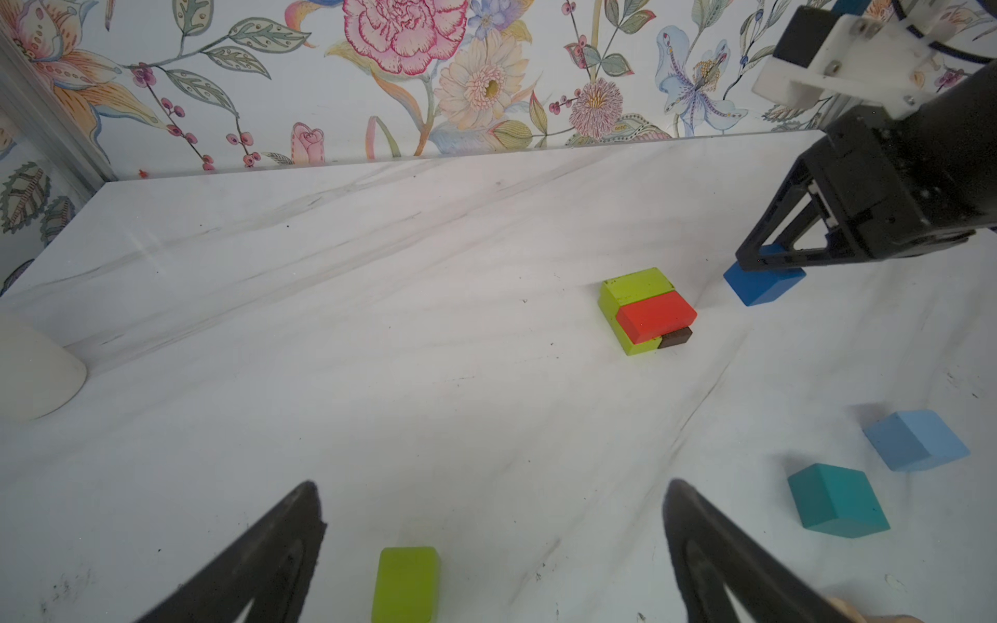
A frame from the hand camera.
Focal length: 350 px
### If the picture were rotated 90 degrees to the right, would the yellow-green block located at 406,589 sit below or above the blue block located at 908,433?
above

### If a robot asked for the item further left, in the camera's view, chose wrongly, which did it take, the yellow-green block located at 406,589 or the blue block located at 908,433?
the blue block

### Adding atmospheric haze in post, where far objects fade toward gray, which of the yellow-green block located at 406,589 or the red block located at 662,314 would fade more toward gray?
the red block

### If the items were numbered upward starting from the bottom of the picture, which of the red block located at 662,314 or the blue block located at 908,433 gets the smaller number?
the blue block

